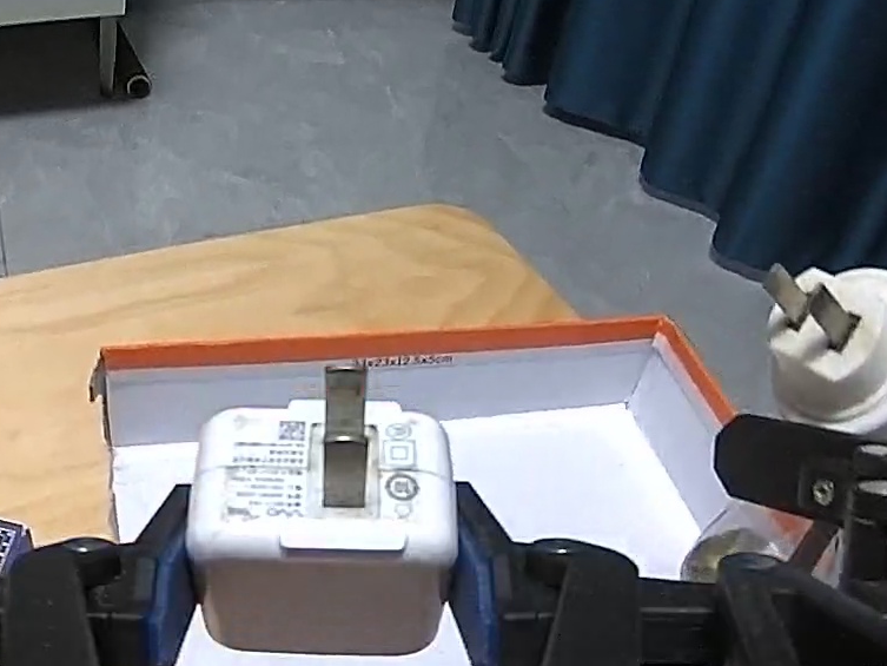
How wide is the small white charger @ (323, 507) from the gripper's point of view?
about 0.038 meters
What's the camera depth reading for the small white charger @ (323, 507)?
about 0.121 meters
